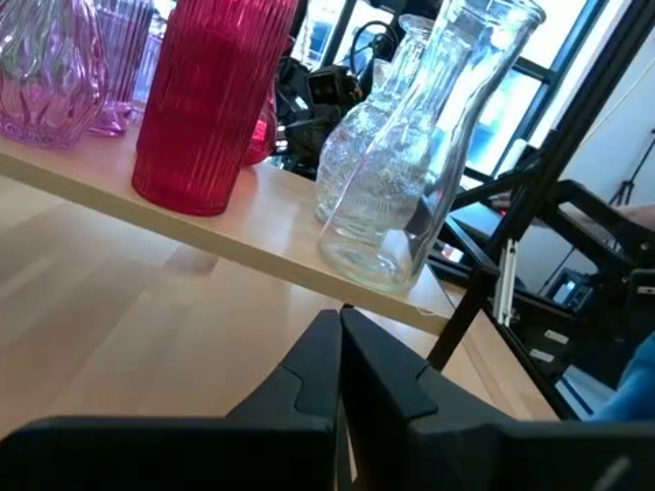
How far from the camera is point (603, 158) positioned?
2.371 metres

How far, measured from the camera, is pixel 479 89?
0.752 feet

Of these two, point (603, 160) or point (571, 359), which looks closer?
point (571, 359)

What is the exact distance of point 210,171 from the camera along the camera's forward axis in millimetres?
216

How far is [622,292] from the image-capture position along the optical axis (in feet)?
2.761

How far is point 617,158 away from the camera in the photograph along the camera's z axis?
2.356 meters

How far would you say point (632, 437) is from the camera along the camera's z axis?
1.42 inches

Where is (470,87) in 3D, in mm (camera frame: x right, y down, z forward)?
(72, -80, 231)

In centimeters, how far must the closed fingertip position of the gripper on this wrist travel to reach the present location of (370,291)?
11.6

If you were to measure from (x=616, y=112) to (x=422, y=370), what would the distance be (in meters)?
2.717

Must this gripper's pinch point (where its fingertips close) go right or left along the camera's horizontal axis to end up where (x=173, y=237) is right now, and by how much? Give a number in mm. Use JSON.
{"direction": "left", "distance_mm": 77}

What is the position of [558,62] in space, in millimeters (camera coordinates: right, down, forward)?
(1364, -1089, 2721)

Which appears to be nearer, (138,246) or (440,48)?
(440,48)

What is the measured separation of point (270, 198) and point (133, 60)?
12.3 centimetres

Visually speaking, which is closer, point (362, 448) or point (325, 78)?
point (362, 448)

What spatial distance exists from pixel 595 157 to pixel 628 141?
0.153 m

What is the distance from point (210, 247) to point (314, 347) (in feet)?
0.470

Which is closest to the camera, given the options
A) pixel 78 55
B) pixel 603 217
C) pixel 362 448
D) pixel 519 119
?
pixel 362 448

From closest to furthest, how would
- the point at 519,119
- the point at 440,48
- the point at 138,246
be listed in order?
1. the point at 440,48
2. the point at 138,246
3. the point at 519,119

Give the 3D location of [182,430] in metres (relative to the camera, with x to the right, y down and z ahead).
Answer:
(-0.011, 0.015, 0.034)

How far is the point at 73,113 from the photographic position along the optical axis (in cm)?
21.3

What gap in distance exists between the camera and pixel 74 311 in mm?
329

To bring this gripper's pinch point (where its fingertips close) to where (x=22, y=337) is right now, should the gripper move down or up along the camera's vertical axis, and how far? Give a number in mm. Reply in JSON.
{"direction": "down", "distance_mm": 43}

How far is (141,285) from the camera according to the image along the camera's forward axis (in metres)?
0.397

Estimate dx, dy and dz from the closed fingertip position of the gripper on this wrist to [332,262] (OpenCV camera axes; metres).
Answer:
(0.000, -0.011, 0.122)

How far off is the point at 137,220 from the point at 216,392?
167 millimetres

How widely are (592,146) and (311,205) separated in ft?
8.253
